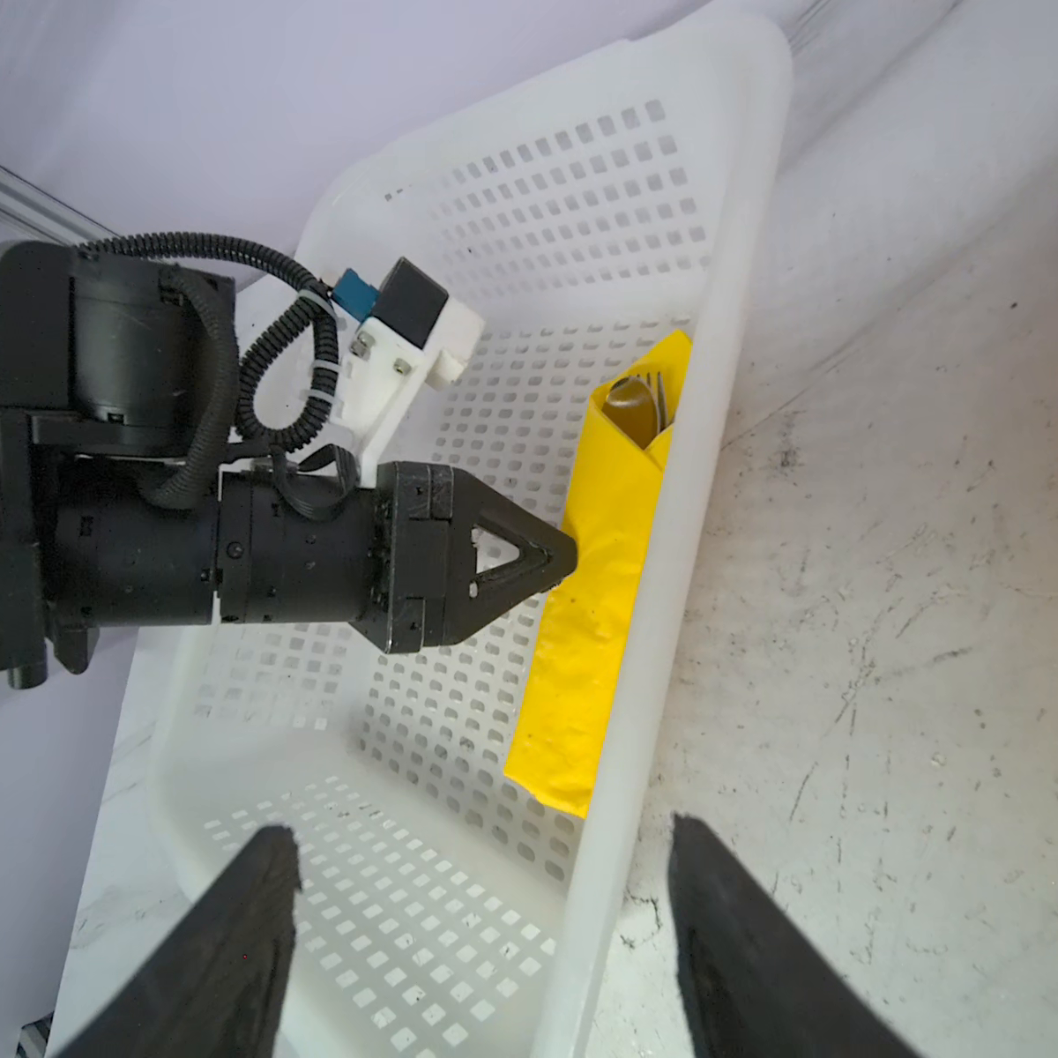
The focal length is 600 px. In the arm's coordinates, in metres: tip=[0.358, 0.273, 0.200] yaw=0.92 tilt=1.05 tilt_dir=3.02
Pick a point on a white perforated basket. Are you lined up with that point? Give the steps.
White perforated basket: pixel (580, 200)
Spot straight below the gripper: (784, 802)
Offset right in the image ~ -0.025 m
Offset up in the image ~ 0.240 m
Image right, in the arm's axes = (cos(yaw), sin(yaw)) = (cos(0.92), sin(0.92)) = (0.606, 0.796)
Image up, in the arm's axes = (-sin(yaw), cos(yaw)) = (-0.796, 0.606)
Move = offset right * image right + offset up * image up = -0.025 * (0.606, 0.796) + 0.240 * (-0.796, 0.606) = (-0.206, 0.126) m
New position = tip + move = (0.358, 0.273) + (-0.206, 0.126) = (0.152, 0.399) m
Distance to move = sqrt((-0.206)**2 + 0.126**2) = 0.241 m
Lined up (within 0.02 m)? 0.241 >= 0.02, so no
